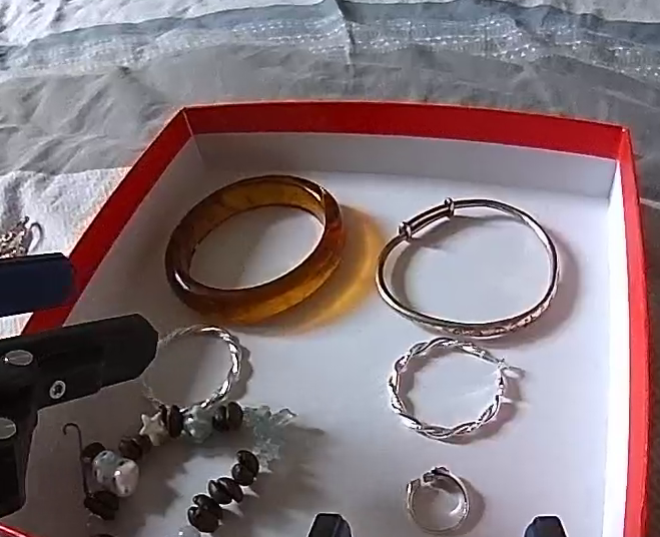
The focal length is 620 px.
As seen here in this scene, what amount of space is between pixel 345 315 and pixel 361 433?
0.051 metres

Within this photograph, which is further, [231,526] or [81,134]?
[81,134]

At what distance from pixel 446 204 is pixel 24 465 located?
0.193 m

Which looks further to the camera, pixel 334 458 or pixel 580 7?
pixel 580 7

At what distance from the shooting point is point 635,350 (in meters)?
0.163

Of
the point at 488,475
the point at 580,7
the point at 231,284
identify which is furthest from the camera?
the point at 580,7

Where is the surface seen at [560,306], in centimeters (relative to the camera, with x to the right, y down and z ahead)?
(8.5, 1.3, 21.7)

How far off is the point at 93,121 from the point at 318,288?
0.241 meters

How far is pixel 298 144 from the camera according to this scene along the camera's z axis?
286mm

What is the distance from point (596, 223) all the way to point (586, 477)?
115 millimetres

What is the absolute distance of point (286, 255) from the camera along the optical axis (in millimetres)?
258

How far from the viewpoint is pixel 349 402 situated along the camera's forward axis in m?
0.204

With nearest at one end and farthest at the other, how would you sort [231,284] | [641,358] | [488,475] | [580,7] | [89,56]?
[641,358]
[488,475]
[231,284]
[580,7]
[89,56]

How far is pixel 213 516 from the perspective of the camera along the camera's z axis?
7.05 inches

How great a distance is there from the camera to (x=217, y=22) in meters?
0.492

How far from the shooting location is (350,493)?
181 millimetres

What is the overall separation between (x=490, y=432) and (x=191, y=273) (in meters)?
0.142

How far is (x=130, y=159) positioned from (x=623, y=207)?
0.836 ft

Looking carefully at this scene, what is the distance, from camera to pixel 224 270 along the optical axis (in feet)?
0.850

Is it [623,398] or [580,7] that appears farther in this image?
[580,7]

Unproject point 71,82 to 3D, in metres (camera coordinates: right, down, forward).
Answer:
(-0.211, -0.155, 0.455)

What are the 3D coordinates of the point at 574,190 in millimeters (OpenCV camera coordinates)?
(104, -36, 252)

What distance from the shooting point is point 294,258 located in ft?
0.841
